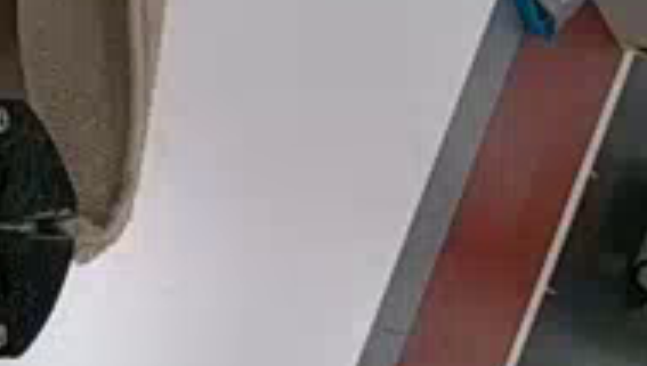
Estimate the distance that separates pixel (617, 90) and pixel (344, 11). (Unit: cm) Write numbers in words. Two hundred eighty-nine centimetres
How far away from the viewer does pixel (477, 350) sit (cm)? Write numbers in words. Two hundred seventy centimetres
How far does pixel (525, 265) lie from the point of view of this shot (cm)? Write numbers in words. Two hundred eighty-three centimetres
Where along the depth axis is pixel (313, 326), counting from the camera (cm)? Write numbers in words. Fifty-four centimetres
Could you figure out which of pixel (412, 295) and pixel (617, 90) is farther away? Pixel (617, 90)
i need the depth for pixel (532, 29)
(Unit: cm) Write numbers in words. Two hundred thirty centimetres
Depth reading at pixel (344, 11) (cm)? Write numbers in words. Forty-eight centimetres
